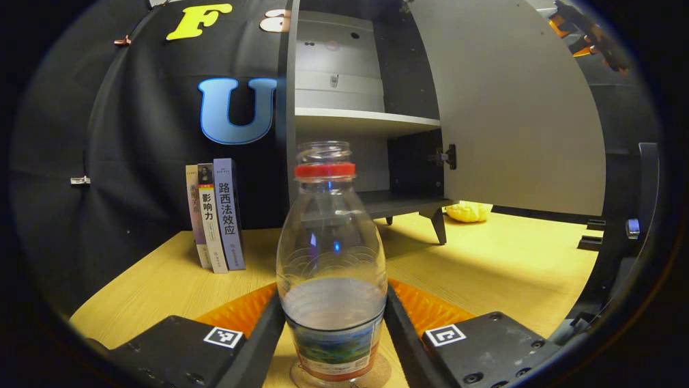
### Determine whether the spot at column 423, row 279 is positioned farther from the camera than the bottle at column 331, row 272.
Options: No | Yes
Yes

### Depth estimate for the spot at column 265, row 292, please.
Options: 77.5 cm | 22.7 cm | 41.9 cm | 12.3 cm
12.3 cm

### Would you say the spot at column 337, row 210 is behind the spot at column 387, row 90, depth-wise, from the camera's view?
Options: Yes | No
No

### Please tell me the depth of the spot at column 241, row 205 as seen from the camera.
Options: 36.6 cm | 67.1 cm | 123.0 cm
67.1 cm

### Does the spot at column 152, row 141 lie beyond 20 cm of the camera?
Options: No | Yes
Yes

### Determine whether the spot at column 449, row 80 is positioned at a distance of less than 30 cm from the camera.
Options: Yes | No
No

